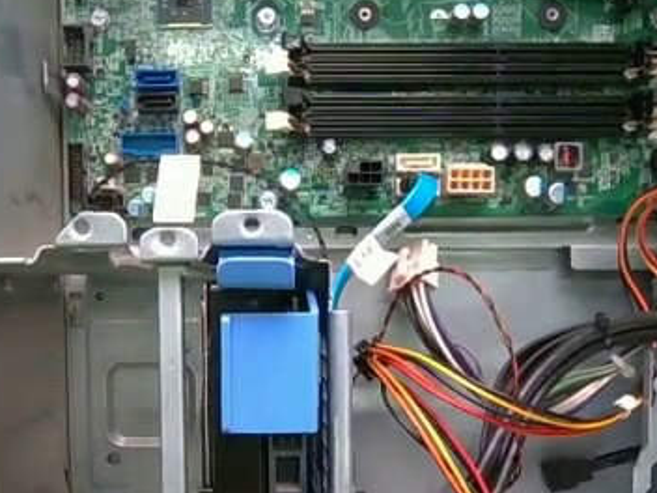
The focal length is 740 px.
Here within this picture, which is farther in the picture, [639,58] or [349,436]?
[639,58]

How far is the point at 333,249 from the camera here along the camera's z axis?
0.31 meters

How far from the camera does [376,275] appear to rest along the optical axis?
0.25 meters

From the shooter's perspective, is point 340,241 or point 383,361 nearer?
point 383,361

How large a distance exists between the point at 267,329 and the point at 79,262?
5.5 centimetres

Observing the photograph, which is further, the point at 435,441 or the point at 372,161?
the point at 372,161

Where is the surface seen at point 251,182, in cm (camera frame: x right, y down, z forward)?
(-3.1, -2.5, 29.9)

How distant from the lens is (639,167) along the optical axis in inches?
12.33

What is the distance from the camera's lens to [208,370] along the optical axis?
161 millimetres

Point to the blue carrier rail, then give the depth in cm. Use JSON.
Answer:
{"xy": [267, 370], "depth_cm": 15.7}

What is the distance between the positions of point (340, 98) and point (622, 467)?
0.20 meters

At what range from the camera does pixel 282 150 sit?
0.983ft

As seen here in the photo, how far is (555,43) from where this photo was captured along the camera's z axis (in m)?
0.31

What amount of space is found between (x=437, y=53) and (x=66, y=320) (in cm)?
18.6

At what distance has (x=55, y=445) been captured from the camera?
0.28m

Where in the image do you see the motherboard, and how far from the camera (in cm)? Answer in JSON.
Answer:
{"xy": [422, 21], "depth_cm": 30.8}

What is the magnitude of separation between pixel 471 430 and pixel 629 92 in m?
0.15

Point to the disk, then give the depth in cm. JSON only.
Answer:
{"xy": [269, 488], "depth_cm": 16.0}

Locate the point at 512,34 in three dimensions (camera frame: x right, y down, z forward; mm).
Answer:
(73, -84, 311)

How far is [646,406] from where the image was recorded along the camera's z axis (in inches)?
10.36
